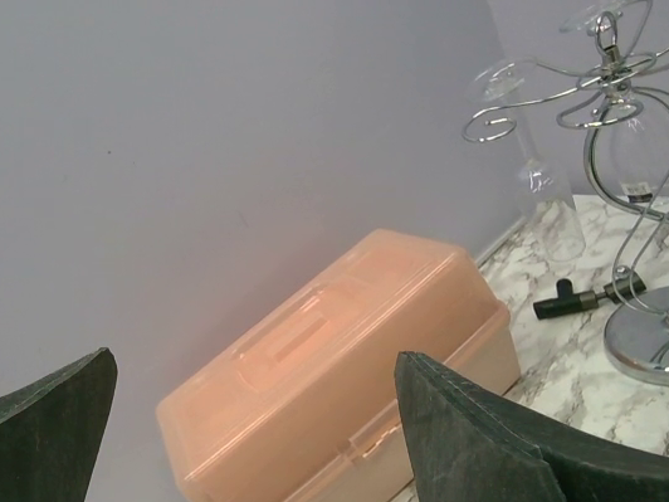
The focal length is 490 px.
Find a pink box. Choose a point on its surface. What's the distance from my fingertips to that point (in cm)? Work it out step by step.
Where the fingertips would meet: at (257, 366), depth ≈ 14.9 cm
Pink box: at (338, 399), depth ≈ 52.4 cm
Ahead = object depth − fingertip depth = 52.4 − 14.9 = 37.5 cm
Right of the fingertips ≈ 7.0 cm
Down from the fingertips ≈ 8.2 cm
Straight-line distance = √(ahead² + right² + down²) = √(37.5² + 7.0² + 8.2²) = 39.0 cm
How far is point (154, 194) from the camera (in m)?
0.631
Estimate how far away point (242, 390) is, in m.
0.567
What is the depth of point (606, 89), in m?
0.423
